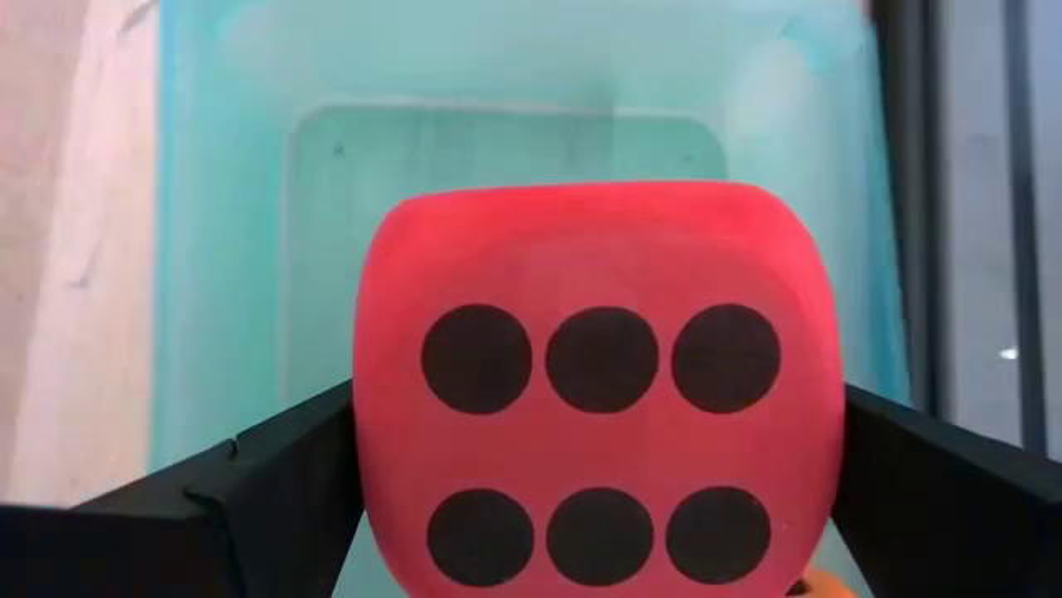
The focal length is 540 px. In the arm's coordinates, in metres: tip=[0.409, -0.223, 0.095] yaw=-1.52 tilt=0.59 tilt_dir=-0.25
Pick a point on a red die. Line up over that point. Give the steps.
Red die: at (599, 399)
Where the gripper would land: (585, 394)
Gap right in the picture ≈ -0.006 m, after correcting for the viewing angle (in raw pixels, the point is right of the landing spot)
Gap up in the picture ≈ -0.002 m
Picture right, in the arm's axes = (cos(yaw), sin(yaw)) = (cos(-1.52), sin(-1.52)) = (0.051, -0.999)
Picture up, in the arm's axes = (-sin(yaw), cos(yaw)) = (0.999, 0.051)
Move = gap right × picture right + gap up × picture up = -0.006 × (0.051, -0.999) + (-0.002) × (0.999, 0.051) = (-0.002, 0.006) m
Target = tip + move = (0.409, -0.223) + (-0.002, 0.006) = (0.407, -0.217) m
Distance to move = √((-0.002)² + 0.006²) = 0.006 m
Lined up before the move (within 0.02 m)? 0.006 < 0.02, so yes
